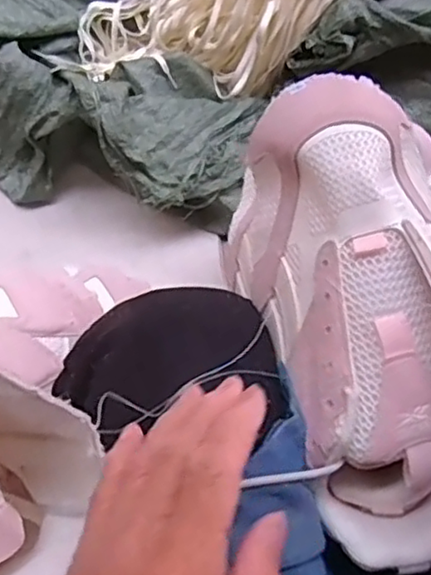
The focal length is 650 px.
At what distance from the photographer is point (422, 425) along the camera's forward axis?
12.53 inches

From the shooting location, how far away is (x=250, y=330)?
1.095ft

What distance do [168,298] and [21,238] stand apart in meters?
0.51

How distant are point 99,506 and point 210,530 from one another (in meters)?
0.06

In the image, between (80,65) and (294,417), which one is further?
(80,65)

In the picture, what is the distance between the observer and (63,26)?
76.7cm

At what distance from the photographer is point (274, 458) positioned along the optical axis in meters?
0.32

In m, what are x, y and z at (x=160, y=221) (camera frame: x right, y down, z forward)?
(-0.067, -0.081, 0.790)

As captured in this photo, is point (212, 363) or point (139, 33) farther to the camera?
point (139, 33)

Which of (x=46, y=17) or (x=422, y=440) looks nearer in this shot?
(x=422, y=440)

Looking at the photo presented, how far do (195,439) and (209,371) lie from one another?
5.6cm

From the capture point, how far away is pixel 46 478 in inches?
13.24

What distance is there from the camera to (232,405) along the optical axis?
274 millimetres

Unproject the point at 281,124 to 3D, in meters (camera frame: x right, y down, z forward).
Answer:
(0.034, -0.084, 0.329)

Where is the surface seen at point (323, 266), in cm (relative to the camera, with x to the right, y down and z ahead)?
(5.4, -1.1, 32.5)

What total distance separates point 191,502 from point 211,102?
1.987 ft

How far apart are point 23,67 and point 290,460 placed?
1.939ft

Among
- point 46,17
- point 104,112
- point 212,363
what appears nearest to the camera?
point 212,363

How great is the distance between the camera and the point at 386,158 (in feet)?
1.07

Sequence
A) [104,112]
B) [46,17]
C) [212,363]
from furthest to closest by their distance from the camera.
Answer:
[46,17]
[104,112]
[212,363]

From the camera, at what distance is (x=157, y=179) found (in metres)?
0.73

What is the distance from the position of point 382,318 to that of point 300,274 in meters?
0.05

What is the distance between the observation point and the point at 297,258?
341mm
